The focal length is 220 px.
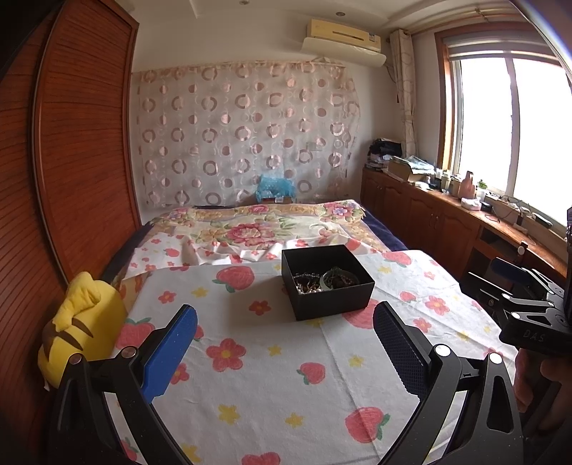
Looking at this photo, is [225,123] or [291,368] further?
[225,123]

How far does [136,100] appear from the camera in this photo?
56.35 inches

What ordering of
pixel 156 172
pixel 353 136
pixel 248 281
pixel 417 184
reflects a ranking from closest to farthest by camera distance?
pixel 248 281
pixel 417 184
pixel 156 172
pixel 353 136

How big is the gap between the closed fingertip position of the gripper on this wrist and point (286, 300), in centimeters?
24.3

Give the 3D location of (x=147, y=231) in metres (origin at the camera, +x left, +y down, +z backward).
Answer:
(0.780, -0.066, -1.071)

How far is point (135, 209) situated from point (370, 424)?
1450 millimetres

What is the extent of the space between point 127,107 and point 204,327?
1302mm

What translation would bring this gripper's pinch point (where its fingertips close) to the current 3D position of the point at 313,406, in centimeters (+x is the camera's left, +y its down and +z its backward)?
(-3.3, 15.3, -7.1)

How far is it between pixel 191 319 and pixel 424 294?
0.42 meters

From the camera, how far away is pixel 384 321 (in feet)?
0.31

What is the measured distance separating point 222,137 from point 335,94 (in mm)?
1203

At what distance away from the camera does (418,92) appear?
1.53 metres

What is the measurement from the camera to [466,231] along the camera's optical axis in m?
1.04

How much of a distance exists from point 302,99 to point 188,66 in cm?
117.8

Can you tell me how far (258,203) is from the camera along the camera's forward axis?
203.7cm

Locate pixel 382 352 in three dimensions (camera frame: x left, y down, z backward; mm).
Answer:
(-138, 156, -264)

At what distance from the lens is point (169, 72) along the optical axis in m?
1.39

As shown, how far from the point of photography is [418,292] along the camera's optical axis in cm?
37.2

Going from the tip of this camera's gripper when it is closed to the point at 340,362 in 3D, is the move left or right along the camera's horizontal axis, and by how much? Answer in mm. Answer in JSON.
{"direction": "right", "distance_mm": 74}

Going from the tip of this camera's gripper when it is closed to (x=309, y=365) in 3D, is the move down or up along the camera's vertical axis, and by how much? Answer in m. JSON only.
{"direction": "down", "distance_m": 0.124}

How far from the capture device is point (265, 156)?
2.03m

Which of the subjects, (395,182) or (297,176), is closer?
(395,182)

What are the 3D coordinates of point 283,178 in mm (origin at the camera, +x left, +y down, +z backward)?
(20, -644, -2136)

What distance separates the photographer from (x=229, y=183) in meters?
2.05

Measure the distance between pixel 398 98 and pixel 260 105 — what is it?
1436mm

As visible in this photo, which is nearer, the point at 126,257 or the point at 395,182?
the point at 126,257

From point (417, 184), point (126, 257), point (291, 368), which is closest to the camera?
point (291, 368)
